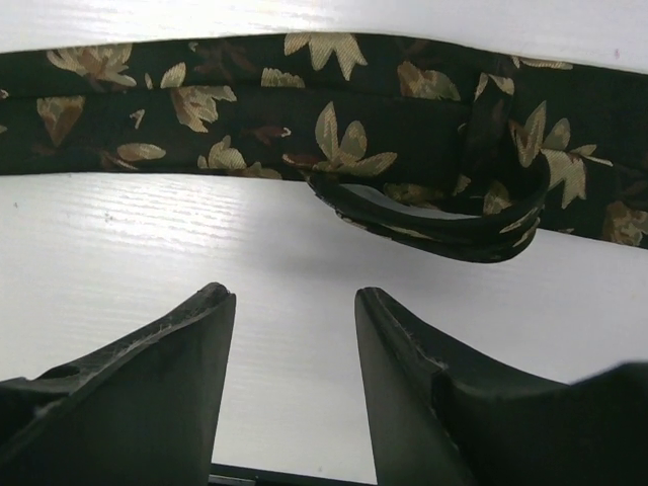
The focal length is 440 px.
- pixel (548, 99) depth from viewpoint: 183 mm.
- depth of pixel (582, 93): 184 mm.
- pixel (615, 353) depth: 227 mm.
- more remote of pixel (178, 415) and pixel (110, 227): Pixel (110, 227).
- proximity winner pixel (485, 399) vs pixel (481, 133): Pixel (485, 399).
